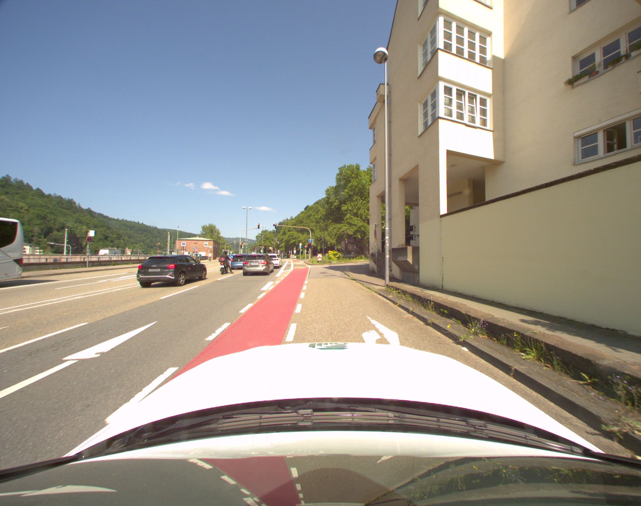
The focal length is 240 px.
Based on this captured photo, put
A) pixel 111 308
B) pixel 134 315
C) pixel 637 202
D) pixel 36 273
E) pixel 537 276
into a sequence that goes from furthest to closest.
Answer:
pixel 36 273 → pixel 111 308 → pixel 134 315 → pixel 537 276 → pixel 637 202

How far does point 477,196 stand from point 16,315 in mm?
20416

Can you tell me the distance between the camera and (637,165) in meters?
3.89

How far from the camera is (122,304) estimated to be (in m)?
7.39

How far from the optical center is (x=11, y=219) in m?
12.5

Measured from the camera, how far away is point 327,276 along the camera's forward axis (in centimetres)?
1560

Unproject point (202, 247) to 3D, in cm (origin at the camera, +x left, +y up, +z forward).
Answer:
(4008, 118, 7843)

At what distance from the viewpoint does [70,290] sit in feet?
35.0

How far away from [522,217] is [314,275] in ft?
38.4

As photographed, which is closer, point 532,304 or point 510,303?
point 532,304

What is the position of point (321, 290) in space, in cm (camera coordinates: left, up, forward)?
(14, -154, 953)

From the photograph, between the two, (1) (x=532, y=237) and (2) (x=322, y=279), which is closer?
(1) (x=532, y=237)

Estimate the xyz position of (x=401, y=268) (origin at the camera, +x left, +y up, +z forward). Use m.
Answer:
(-3.92, -0.87, 12.21)

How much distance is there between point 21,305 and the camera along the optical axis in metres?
7.61

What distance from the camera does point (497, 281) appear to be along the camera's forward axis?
6.53 metres

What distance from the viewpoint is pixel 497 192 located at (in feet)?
35.2

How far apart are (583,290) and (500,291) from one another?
1883 millimetres

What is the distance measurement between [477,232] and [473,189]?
9.45m

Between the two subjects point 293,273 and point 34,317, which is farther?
point 293,273

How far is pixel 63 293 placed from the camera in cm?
994

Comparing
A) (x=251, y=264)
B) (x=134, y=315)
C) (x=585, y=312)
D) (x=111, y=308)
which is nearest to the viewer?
(x=585, y=312)

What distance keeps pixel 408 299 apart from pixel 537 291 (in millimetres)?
2971

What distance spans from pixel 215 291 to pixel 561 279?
10359 mm
